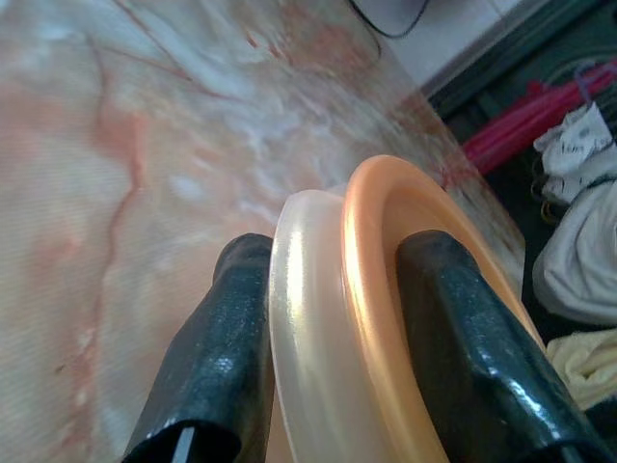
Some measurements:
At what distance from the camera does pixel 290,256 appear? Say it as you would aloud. seven centimetres
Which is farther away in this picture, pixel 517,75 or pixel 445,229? pixel 517,75
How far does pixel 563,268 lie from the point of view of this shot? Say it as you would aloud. sixty centimetres
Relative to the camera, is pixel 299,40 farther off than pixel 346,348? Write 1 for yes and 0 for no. 1
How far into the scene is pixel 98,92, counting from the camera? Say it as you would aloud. fifteen centimetres
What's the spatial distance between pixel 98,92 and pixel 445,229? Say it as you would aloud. fourteen centimetres
